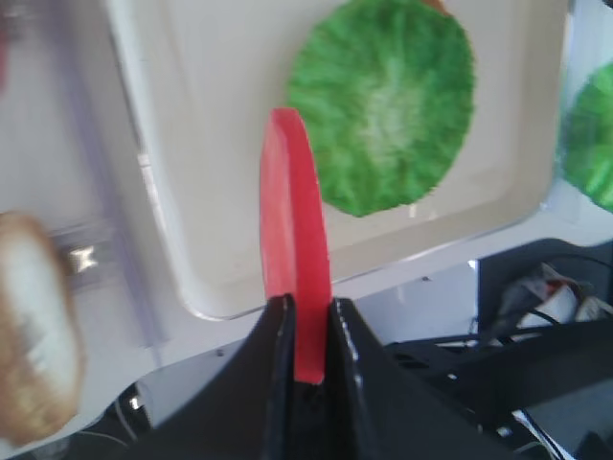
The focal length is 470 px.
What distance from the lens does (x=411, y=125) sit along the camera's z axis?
10.82 inches

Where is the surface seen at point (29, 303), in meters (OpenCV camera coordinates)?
(-0.115, 0.039, 0.195)

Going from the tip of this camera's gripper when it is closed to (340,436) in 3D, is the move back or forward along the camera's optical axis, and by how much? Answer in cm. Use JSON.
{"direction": "back", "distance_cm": 3.5}

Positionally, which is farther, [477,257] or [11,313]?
[477,257]

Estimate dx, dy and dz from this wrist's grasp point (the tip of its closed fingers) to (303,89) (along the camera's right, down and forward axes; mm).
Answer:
(-4, -90, 124)

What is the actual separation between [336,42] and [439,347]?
44.5 centimetres

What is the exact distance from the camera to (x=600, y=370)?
1.601 ft

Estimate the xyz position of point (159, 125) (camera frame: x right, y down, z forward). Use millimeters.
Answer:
(-79, -45, 249)

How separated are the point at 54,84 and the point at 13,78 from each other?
1.7cm

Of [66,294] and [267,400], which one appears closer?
[267,400]

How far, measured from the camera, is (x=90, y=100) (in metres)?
0.235

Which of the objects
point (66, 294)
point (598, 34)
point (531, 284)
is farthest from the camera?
point (531, 284)

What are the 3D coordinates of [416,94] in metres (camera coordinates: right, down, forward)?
(0.062, -0.066, 0.269)

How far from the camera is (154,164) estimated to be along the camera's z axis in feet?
0.829

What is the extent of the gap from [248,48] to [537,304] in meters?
1.491

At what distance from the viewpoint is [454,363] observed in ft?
1.665

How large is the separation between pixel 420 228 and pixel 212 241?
5.61 inches

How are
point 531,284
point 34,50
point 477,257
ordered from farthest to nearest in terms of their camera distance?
point 531,284
point 477,257
point 34,50

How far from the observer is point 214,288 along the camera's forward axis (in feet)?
0.951

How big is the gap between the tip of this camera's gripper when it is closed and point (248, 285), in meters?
0.180

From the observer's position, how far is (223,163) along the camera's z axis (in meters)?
0.267

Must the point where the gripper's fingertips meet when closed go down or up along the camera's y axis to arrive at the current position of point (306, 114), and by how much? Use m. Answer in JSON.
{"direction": "up", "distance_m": 0.079}

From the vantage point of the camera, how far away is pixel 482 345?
21.69 inches

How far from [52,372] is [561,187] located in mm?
341

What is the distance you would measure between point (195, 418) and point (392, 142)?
8.96 inches

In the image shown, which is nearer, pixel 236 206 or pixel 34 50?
pixel 34 50

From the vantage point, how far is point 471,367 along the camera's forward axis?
1.618 ft
